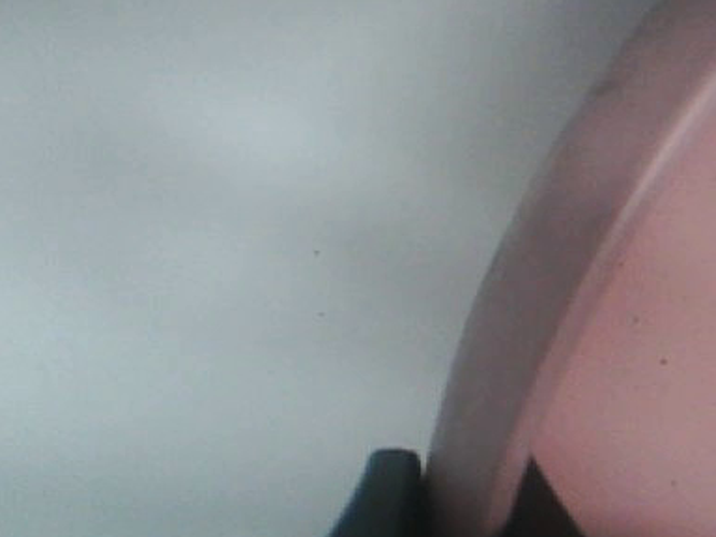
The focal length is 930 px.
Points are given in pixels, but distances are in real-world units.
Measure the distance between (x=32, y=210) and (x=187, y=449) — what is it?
69mm

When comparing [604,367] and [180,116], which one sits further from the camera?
[180,116]

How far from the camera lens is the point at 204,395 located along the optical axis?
233 millimetres

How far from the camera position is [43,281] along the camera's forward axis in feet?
0.700

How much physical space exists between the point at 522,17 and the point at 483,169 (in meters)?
0.038

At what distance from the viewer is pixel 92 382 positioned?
224 millimetres

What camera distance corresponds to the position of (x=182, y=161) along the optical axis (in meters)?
0.214

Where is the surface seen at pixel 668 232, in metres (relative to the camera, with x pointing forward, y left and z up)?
(0.124, -0.042, 0.005)

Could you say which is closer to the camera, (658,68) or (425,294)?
(658,68)

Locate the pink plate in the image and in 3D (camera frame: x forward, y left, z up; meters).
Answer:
(690,332), at (0.133, -0.049, -0.009)

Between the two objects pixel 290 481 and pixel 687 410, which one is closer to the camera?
pixel 687 410

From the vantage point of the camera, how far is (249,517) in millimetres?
245

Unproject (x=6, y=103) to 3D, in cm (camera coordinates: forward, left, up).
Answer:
(20.0, 7.1, 3.3)

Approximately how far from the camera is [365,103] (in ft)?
0.729

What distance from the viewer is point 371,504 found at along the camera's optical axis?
0.100 meters

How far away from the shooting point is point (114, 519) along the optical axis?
234 mm

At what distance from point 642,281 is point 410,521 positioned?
0.049 m
